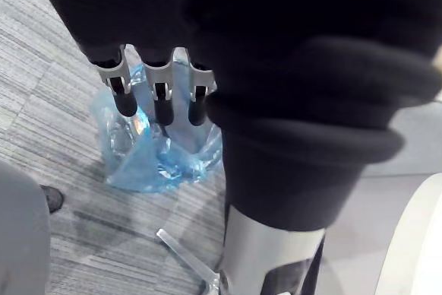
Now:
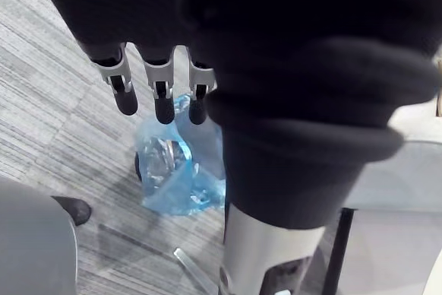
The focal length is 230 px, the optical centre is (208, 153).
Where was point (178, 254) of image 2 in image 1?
[162, 235]
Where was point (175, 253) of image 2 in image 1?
[158, 234]
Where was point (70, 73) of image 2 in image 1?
[25, 50]
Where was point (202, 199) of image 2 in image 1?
[173, 174]
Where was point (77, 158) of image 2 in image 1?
[41, 143]
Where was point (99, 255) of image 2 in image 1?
[76, 241]
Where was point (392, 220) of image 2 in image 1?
[371, 187]
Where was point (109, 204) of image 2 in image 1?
[83, 189]
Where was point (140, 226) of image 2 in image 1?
[119, 210]
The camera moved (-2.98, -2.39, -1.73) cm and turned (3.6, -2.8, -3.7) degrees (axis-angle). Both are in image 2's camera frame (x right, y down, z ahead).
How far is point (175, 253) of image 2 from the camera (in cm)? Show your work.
Same point in image 1: (158, 234)
Lens distortion: small
Corrected for the turn = (158, 234) rotated by (-3.6, 2.8, 3.7) degrees = (163, 247)
Parallax in x = 163 − 175 = -12 px
Pixels from centre = 163 − 208 = -45 px
Depth = (focal length × move right − pixels from centre × move ahead) ÷ parallax = (230 × (-2.98) − (-45) × (-1.73)) ÷ (-12) = (-685.4 − 77.85) ÷ (-12) = -763.25 ÷ (-12) = 63.6 cm
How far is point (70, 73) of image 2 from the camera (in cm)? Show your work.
Same point in image 1: (25, 50)
Lens distortion: small
Corrected for the turn = (25, 50) rotated by (-3.6, 2.8, 3.7) degrees = (53, 60)
Parallax in x = 53 − 70 = -17 px
Pixels from centre = 53 − 208 = -155 px
Depth = (focal length × move right − pixels from centre × move ahead) ÷ parallax = (230 × (-2.98) − (-155) × (-1.73)) ÷ (-17) = (-685.4 − 268.15) ÷ (-17) = -953.55 ÷ (-17) = 56.1 cm
